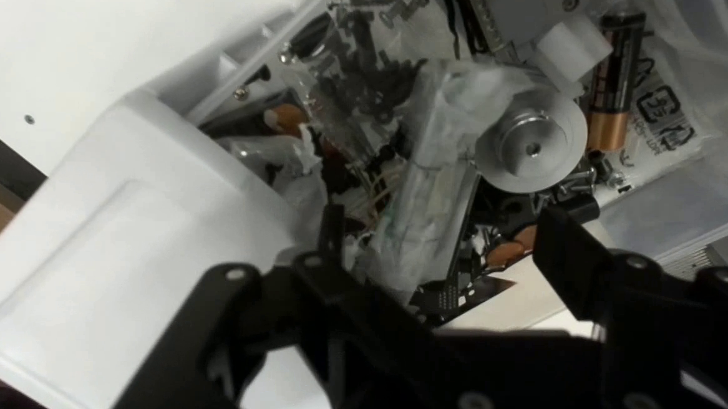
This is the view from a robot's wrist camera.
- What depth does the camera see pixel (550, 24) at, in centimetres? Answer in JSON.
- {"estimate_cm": 16.2}
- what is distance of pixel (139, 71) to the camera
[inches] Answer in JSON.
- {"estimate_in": 13.0}
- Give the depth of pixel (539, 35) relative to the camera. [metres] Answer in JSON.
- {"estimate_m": 0.164}
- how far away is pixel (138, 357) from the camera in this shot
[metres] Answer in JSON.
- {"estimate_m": 0.184}
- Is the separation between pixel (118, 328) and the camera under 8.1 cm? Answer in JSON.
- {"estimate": false}
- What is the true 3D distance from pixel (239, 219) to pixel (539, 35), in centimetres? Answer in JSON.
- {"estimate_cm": 12.3}
